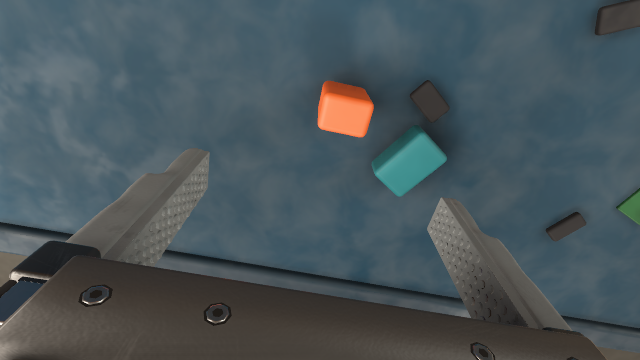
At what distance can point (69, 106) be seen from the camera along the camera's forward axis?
0.299m

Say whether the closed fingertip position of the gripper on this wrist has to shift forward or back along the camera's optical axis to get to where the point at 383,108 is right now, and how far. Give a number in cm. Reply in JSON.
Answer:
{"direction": "forward", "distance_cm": 14.6}

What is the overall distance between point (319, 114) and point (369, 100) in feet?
0.130

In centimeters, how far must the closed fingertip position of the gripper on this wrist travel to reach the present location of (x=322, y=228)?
21.5

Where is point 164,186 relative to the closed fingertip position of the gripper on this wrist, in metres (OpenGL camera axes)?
(-0.056, 0.004, 0.044)

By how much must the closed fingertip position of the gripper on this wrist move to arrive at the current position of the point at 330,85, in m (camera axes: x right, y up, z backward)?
(0.006, 0.084, -0.109)

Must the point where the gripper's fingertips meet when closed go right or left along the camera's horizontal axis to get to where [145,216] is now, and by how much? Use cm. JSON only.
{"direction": "left", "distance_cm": 5.5}

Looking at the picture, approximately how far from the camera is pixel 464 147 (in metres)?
0.316

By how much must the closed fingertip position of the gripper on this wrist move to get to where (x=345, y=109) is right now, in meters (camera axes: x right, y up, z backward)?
(0.017, 0.059, -0.086)

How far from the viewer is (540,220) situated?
1.164 feet

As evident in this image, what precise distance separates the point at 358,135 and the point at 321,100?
0.042 meters

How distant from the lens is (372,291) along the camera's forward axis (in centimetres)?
39.5

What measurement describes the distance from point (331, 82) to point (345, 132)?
56 mm

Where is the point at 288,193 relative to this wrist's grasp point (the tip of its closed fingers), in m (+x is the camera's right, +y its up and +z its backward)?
(-0.036, -0.009, -0.188)

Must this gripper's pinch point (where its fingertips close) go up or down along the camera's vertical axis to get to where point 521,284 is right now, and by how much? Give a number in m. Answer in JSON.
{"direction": "down", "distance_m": 0.028}

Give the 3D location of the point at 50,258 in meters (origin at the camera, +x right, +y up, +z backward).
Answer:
(-0.060, -0.017, -0.070)

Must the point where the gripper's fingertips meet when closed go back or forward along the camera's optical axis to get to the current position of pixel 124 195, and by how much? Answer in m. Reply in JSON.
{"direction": "back", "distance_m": 0.052}

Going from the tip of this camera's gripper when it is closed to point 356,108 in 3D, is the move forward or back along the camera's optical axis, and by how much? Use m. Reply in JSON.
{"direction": "forward", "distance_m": 0.086}

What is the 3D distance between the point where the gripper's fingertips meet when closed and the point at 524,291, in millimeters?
87

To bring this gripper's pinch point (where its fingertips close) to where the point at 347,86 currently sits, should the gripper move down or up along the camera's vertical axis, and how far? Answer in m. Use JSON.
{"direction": "up", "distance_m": 0.088}
